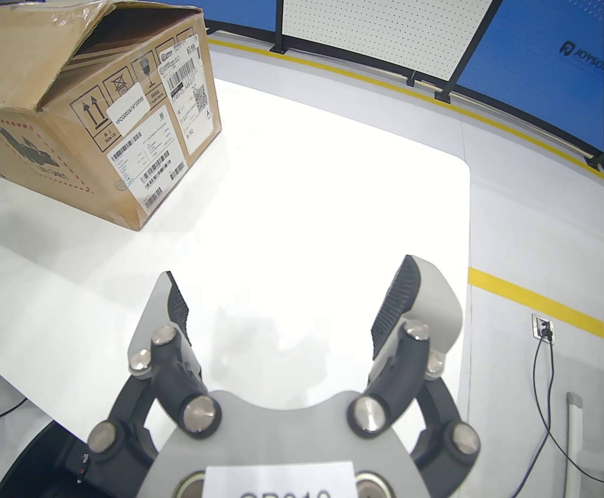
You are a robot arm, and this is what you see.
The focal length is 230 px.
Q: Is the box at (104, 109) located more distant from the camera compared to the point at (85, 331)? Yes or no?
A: no
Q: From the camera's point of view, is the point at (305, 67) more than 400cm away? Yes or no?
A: no
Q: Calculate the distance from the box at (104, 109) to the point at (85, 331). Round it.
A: 22cm
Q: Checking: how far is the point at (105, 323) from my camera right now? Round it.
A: 24cm
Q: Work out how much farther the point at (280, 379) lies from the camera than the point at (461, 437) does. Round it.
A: 17cm
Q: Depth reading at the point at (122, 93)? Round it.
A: 21cm
